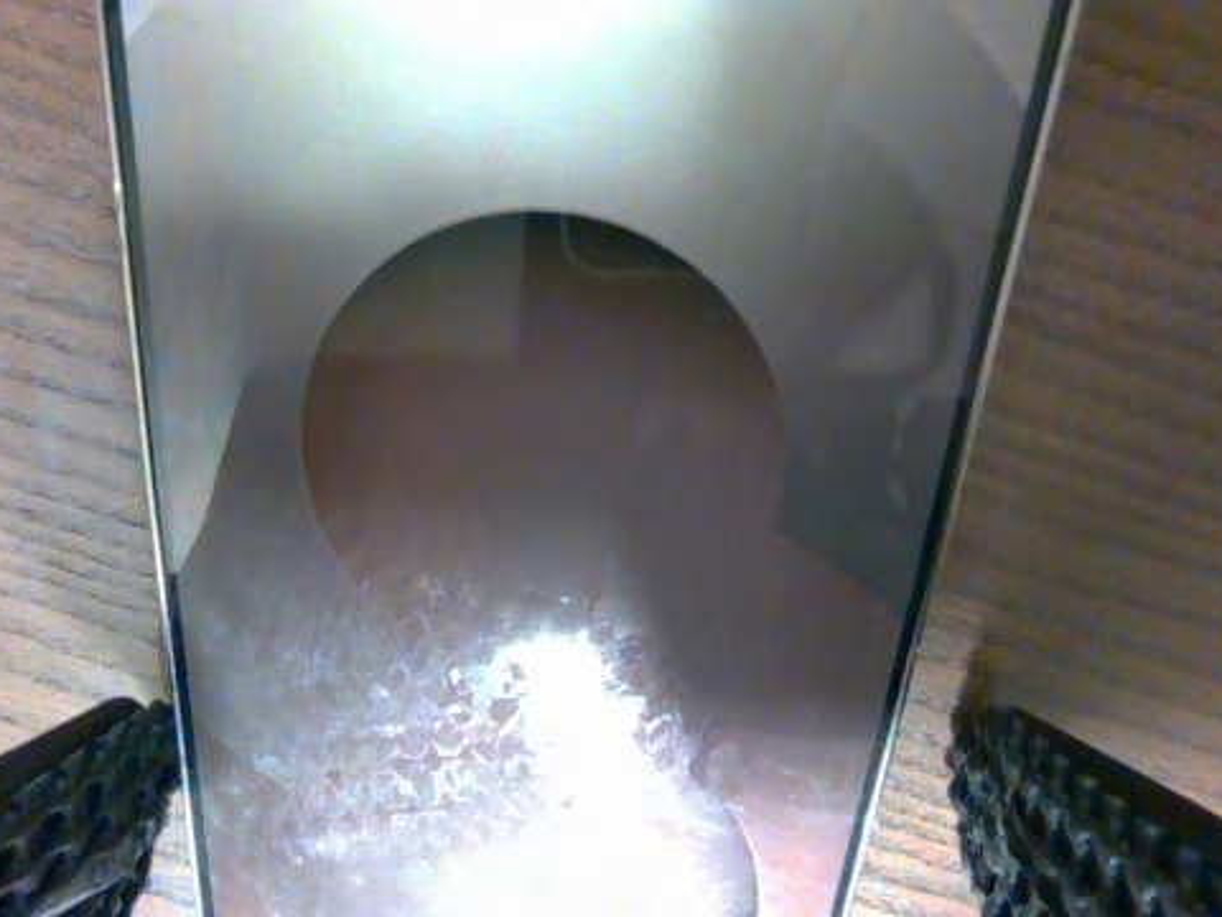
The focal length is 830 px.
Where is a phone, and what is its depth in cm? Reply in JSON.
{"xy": [568, 253], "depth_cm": 7.9}
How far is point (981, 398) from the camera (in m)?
0.083
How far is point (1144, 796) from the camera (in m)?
0.070
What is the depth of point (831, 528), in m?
0.087
